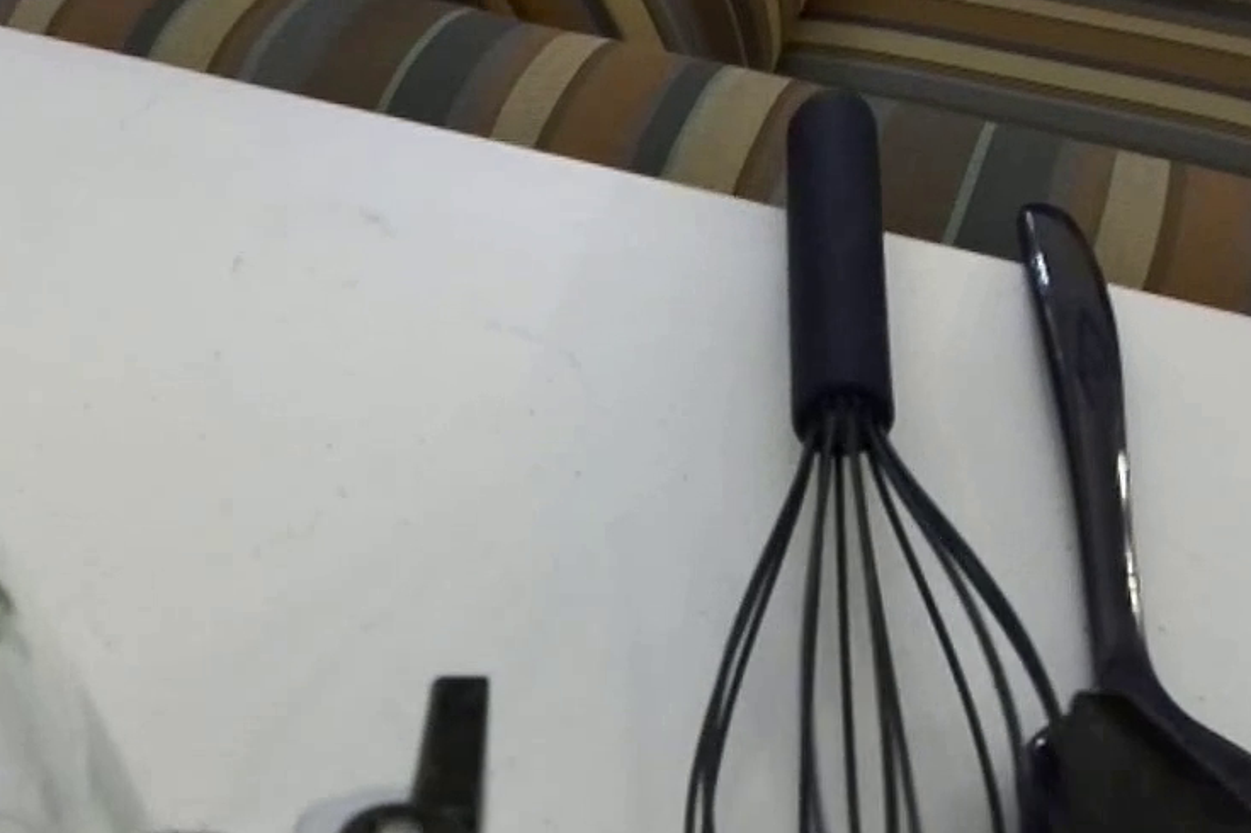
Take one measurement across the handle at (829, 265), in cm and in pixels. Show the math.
Physical span ≈ 2.3 cm
Edges: (787, 267), (882, 264)
Span in pixels = sqrt((882 - 787)^2 + (267 - 264)^2) = 95 px
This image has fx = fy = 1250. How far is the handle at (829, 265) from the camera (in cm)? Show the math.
Depth = focal length * physical span / span in pixels = 1250 * 2.3 / 95 = 30.3 cm
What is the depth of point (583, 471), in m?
0.291
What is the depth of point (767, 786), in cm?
24.3
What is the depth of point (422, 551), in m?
0.280
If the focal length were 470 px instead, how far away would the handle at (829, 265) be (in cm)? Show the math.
Depth = focal length * physical span / span in pixels = 470 * 2.3 / 95 = 11.4 cm
